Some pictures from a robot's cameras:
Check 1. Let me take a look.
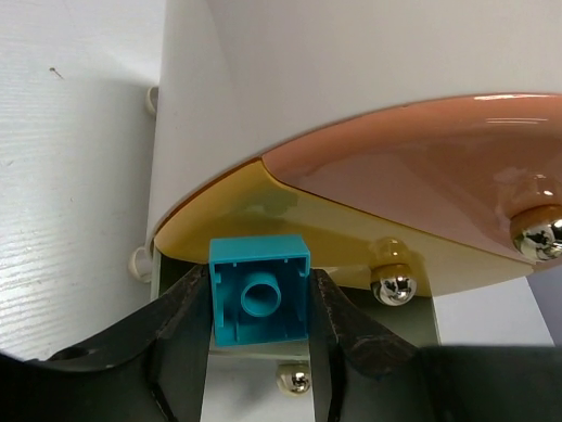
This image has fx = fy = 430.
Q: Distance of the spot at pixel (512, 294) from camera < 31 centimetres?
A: no
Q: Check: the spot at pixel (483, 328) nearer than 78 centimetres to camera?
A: yes
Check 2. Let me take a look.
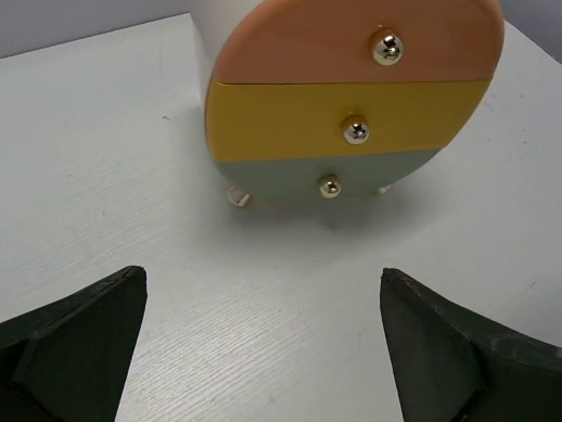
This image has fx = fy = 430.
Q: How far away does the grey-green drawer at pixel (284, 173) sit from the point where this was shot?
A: about 37.4 centimetres
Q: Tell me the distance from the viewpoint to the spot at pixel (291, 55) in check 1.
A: about 13.2 centimetres
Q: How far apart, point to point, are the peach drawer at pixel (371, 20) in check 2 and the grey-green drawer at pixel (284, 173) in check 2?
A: about 15.0 centimetres
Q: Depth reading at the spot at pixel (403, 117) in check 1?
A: about 11.2 centimetres
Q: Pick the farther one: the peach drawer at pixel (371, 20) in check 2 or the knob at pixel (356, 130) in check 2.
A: the knob
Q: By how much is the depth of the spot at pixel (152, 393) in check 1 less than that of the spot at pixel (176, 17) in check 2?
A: 52.2 centimetres
